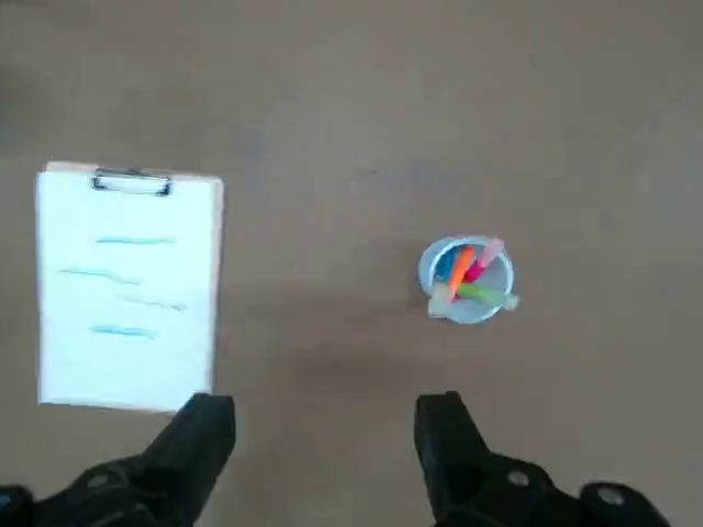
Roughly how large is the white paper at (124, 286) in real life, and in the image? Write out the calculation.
True size ≈ 27.8 cm
Opposite edges: (119, 406), (129, 193)
Size in pixels = √((129 - 119)² + (406 - 193)²) = 213 px
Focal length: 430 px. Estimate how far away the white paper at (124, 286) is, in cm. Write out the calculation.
Depth = focal length · true size / size in pixels = 430 · 27.8 / 213 = 56.1 cm
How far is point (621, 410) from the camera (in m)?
0.564
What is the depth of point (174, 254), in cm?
53.3
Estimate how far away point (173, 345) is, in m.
0.545
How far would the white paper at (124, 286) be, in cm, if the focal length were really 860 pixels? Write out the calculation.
Depth = focal length · true size / size in pixels = 860 · 27.8 / 213 = 112.2 cm
